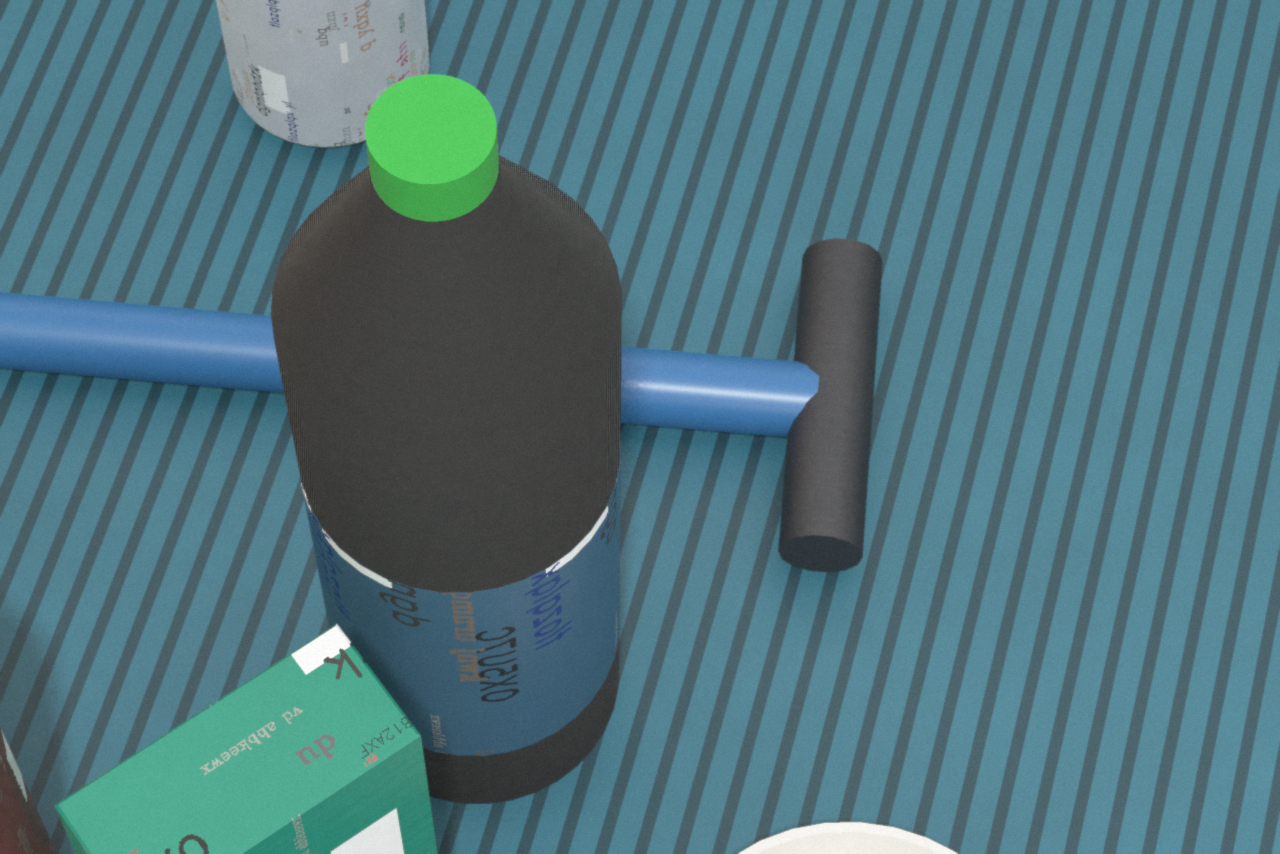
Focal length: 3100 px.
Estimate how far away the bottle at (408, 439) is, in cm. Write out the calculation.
True size ≈ 8.5 cm
Edges: (293, 439), (620, 439)
Size in the image = 620 - 293 = 327 px
Distance from the camera = focal length · true size / size in the image = 3100 · 8.5 / 327 = 80.6 cm
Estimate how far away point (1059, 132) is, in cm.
108.0
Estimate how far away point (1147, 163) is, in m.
1.07
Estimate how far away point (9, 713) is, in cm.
97.4
